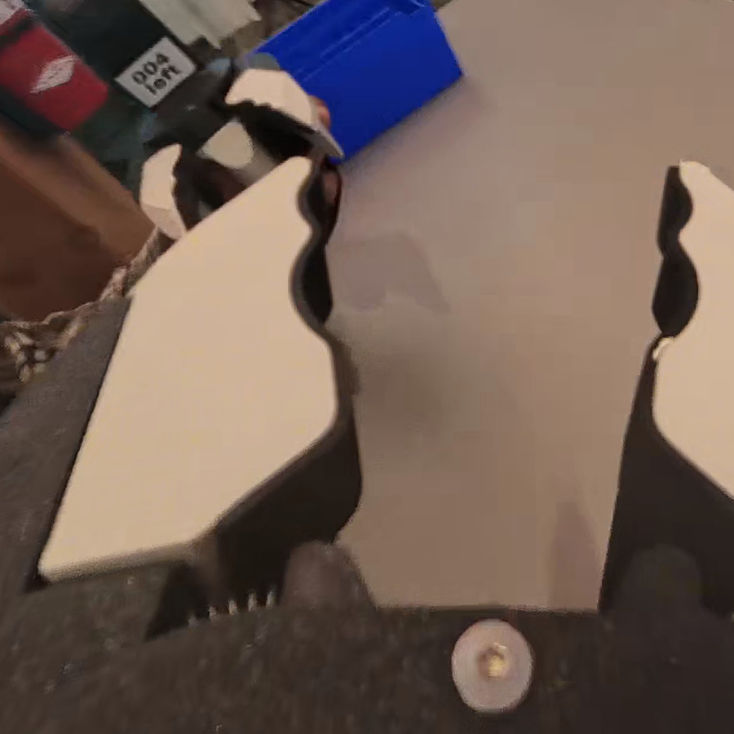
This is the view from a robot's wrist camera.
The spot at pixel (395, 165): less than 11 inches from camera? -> Nope
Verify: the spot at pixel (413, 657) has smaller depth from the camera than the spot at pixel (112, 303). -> Yep
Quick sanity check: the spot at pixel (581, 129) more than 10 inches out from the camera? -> Yep
